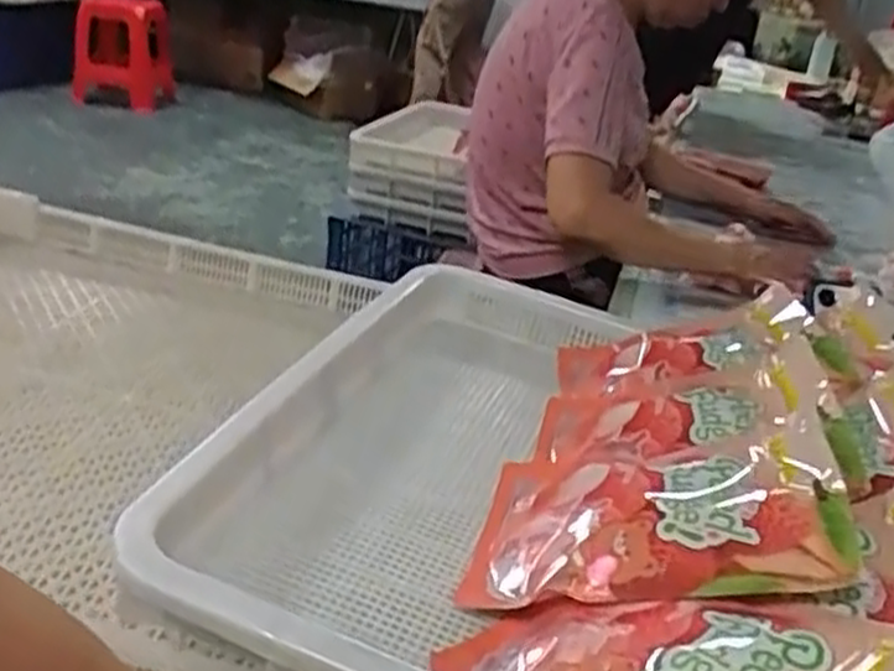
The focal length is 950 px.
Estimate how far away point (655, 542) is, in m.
0.534
